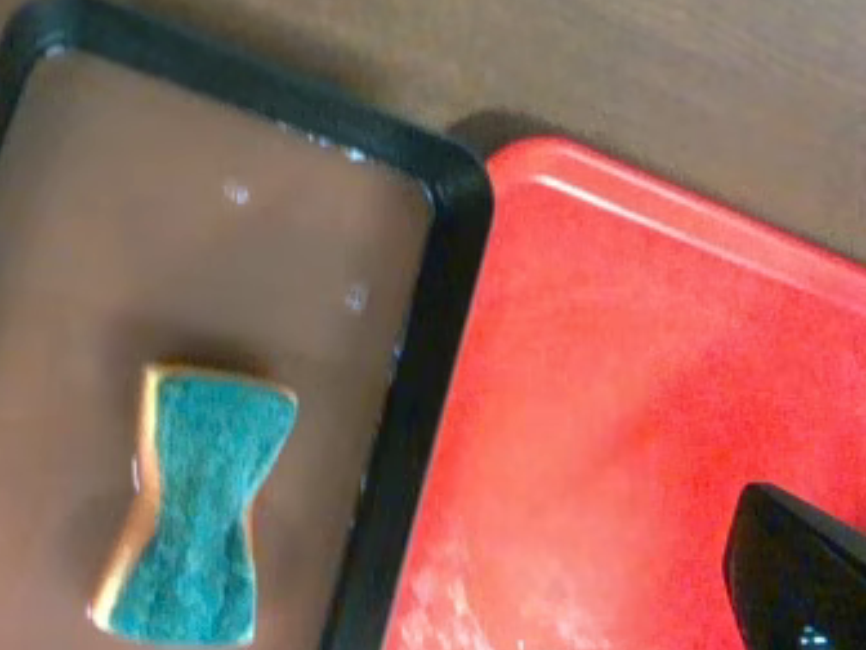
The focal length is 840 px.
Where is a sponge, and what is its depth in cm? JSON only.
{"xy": [197, 542], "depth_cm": 28.2}
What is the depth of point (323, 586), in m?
0.324
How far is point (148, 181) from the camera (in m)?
0.316
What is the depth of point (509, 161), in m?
0.361
